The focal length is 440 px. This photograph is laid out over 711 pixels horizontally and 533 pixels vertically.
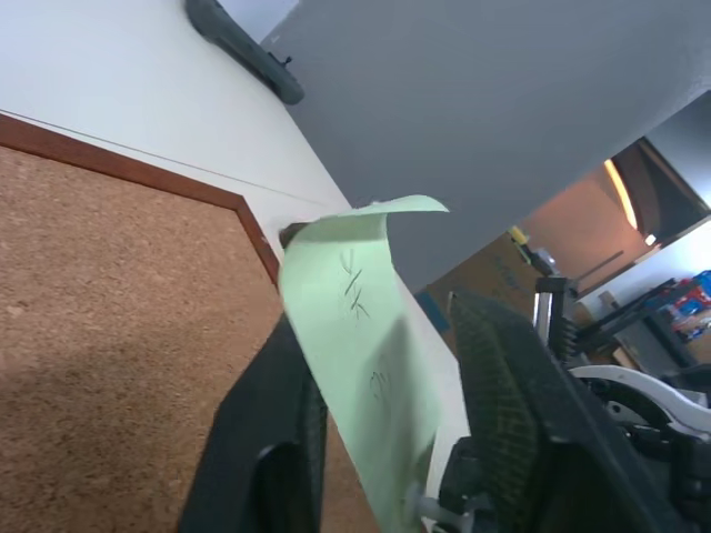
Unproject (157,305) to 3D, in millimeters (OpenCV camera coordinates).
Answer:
(-88, 13, 193)

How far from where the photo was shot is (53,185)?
7.34 inches

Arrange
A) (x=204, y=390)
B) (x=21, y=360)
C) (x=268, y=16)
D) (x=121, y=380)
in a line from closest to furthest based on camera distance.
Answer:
(x=21, y=360), (x=121, y=380), (x=204, y=390), (x=268, y=16)

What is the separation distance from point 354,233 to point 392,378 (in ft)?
0.11

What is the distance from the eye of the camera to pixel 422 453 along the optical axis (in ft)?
0.38

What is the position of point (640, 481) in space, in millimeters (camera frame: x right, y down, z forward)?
(42, 30, 63)

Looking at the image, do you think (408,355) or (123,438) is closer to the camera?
(408,355)

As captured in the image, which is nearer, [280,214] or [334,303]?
[334,303]

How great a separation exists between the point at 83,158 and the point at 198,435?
14.6cm

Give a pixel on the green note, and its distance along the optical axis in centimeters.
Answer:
(367,334), 9.2 centimeters

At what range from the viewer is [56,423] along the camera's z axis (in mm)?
130

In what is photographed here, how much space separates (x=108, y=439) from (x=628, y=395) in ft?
0.66

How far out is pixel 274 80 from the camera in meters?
0.71

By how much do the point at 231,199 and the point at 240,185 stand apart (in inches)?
2.76

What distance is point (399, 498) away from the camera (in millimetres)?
101

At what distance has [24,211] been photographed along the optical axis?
16.6 centimetres

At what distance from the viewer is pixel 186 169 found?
0.32 meters

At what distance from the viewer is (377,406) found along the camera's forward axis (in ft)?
0.30
